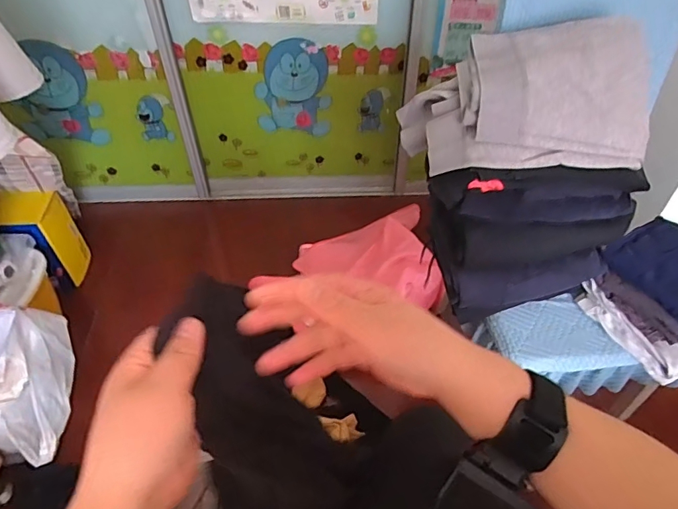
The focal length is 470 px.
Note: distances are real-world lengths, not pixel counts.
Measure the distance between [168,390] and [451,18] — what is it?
1373 millimetres

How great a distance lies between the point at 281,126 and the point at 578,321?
3.862 ft

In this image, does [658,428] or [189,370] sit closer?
[189,370]

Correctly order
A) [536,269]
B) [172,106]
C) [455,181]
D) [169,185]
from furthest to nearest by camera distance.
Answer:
[169,185] → [172,106] → [536,269] → [455,181]

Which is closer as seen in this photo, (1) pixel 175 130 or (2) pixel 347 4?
(2) pixel 347 4

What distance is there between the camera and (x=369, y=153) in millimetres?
1767

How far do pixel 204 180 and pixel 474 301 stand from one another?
4.055ft

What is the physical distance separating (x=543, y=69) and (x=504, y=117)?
0.100 metres

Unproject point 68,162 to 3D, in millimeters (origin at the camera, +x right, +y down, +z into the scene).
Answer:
(-869, -296, 1678)

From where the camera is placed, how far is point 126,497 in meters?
0.258

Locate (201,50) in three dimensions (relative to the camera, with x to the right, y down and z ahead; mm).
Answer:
(-384, -583, 1447)

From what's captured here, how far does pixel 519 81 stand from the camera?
695 millimetres

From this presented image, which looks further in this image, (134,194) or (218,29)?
(134,194)

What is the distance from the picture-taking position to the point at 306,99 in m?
1.596

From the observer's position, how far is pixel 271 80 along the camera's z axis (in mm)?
1541

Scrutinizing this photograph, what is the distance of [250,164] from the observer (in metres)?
1.776

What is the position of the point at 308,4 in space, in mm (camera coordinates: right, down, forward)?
(-76, -690, 1366)

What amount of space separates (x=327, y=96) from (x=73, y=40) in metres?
0.698

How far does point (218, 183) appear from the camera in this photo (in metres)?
1.812

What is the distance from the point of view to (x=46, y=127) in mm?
1573

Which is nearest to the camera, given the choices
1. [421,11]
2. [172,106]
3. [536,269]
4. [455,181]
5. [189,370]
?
[189,370]

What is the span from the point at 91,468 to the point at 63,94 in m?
1.516

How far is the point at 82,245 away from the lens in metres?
1.574
